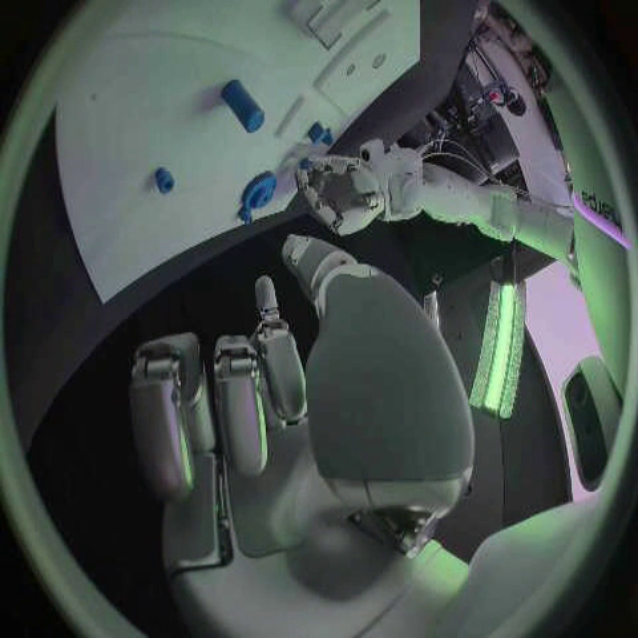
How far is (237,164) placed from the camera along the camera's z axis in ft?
0.562

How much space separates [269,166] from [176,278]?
0.716 ft

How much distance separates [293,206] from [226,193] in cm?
28.0

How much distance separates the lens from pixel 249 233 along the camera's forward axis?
0.383m

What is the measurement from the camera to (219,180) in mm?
171

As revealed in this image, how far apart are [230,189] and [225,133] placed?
0.275ft

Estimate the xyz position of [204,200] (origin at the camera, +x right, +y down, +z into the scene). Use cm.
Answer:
(-13.4, -11.4, 17.5)

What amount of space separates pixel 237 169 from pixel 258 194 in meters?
0.066

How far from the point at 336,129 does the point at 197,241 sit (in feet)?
0.894

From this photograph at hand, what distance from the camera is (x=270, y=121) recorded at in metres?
0.150

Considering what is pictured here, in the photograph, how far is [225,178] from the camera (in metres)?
0.177

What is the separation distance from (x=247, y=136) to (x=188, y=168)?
6.9 centimetres

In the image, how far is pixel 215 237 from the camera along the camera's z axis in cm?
27.5

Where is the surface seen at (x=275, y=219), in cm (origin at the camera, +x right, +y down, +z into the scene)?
(-10.4, -20.9, 44.7)

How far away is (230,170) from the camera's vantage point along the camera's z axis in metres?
0.172

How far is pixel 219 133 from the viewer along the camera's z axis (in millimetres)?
118

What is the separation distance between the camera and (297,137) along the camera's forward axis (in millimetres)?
196

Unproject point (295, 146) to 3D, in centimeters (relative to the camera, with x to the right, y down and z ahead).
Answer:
(-2.9, -20.8, 22.5)
